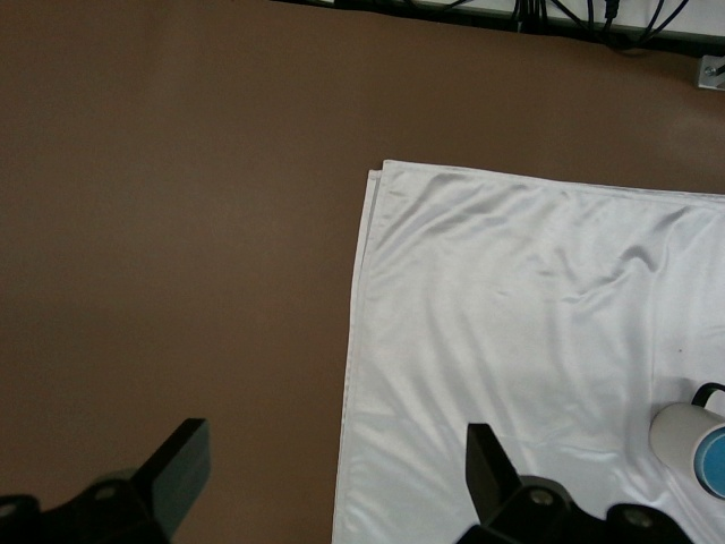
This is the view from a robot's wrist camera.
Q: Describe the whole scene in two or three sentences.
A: A white, slightly wrinkled cloth lies on a brown surface, with a white mug that is blue inside resting on it at the right edge. Two black gripper fingers reach in from the bottom, and dark cables run along the top of the view.
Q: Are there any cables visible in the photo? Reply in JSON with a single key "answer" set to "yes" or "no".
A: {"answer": "yes"}
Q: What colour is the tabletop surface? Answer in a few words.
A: Brown
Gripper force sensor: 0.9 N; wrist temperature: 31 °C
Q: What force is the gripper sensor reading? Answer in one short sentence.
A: The gripper force sensor reads 0.9 N.
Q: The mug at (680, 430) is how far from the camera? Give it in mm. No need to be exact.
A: 525 mm
